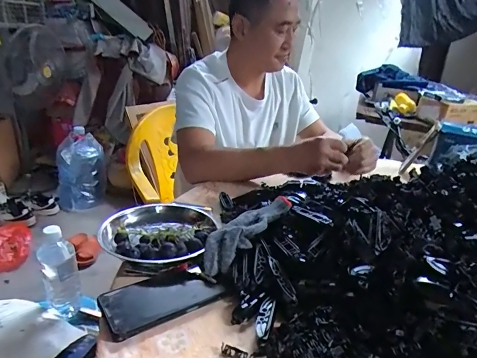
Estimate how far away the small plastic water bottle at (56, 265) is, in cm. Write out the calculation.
Edges: (48, 225), (70, 317)
Actual span ≈ 19.5 cm
Apparent span = √((70 − 48)² + (317 − 225)²) = 95 px
Focal length ≈ 360 px
Distance from the camera = focal length × actual span ÷ apparent span = 360 × 19.5 ÷ 95 = 73.9 cm
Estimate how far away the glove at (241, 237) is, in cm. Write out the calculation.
Edges: (204, 274), (282, 196)
Actual span ≈ 16.5 cm
Apparent span = √((282 − 204)² + (274 − 196)²) = 110 px
Distance from the camera = focal length × actual span ÷ apparent span = 360 × 16.5 ÷ 110 = 54.0 cm
